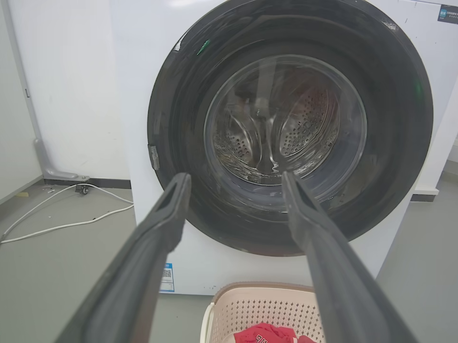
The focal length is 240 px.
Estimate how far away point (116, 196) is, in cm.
110.2
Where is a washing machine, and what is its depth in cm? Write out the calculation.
Pixel: (273, 86)
Edge pixels: (126, 147), (428, 147)
Size in the image = 428 − 126 = 302 px
Actual size ≈ 55.3 cm
Depth = focal length × actual size / size in the image = 240 × 55.3 / 302 = 43.9 cm
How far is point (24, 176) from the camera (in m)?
1.012
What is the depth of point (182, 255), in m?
0.573
